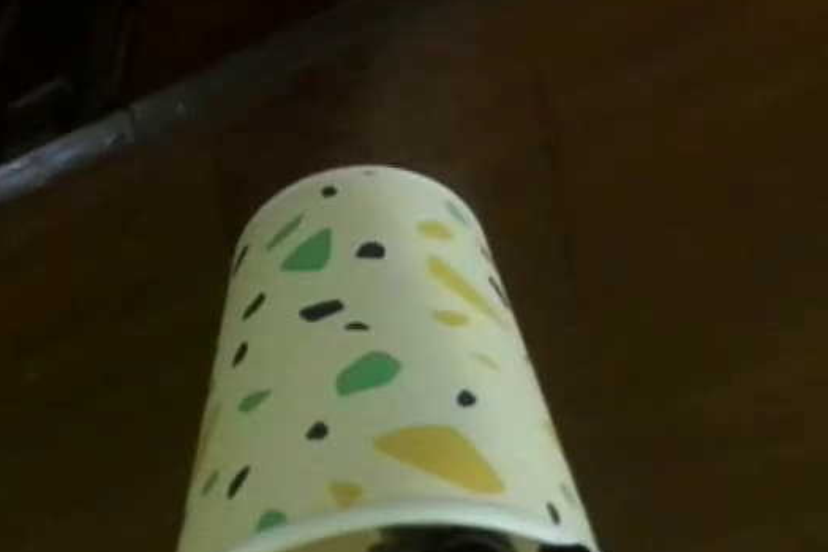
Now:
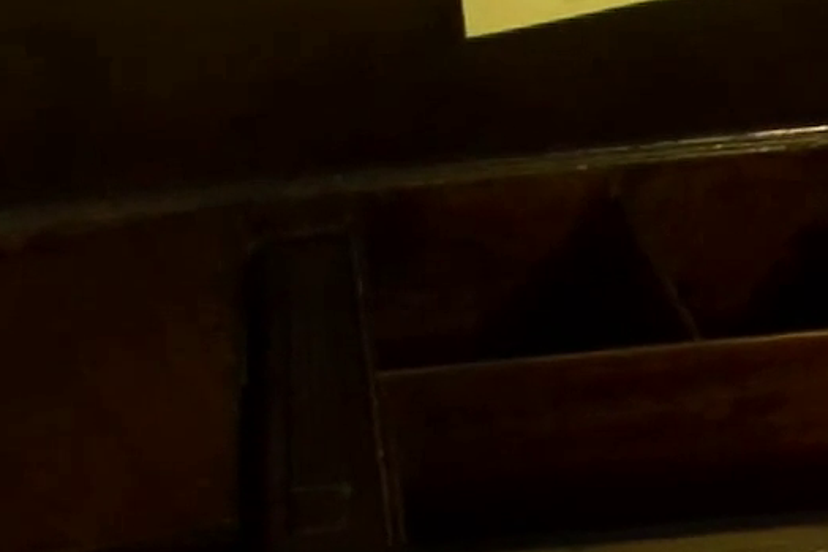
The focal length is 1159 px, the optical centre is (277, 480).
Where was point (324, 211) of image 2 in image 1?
out of view
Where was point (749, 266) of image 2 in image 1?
out of view
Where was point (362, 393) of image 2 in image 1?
out of view
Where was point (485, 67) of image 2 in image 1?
out of view
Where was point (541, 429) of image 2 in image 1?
out of view
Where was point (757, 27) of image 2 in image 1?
out of view
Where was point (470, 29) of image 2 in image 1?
out of view
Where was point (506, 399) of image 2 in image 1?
out of view
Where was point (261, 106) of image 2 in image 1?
out of view
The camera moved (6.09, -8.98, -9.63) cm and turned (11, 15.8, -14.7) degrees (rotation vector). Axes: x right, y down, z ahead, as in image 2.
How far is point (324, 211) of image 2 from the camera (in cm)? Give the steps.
Same point in image 1: out of view, so can't triangulate
Depth by eye ≈ 52.0 cm
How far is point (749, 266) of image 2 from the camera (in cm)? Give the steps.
Same point in image 1: out of view, so can't triangulate
Depth by eye ≈ 54.4 cm
